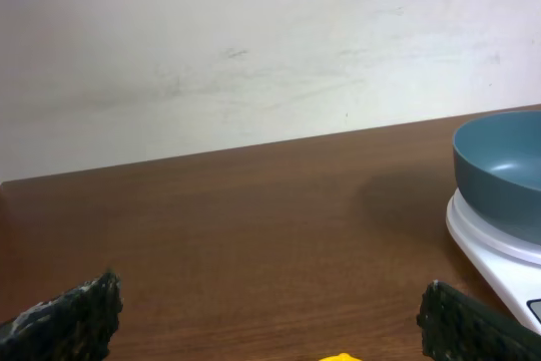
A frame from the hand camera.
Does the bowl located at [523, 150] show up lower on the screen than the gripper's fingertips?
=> No
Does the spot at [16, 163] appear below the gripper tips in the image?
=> No
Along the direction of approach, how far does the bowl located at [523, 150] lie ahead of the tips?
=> 25.8 cm
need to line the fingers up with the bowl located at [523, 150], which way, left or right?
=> Right
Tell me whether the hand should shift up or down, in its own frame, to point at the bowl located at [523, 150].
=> Down
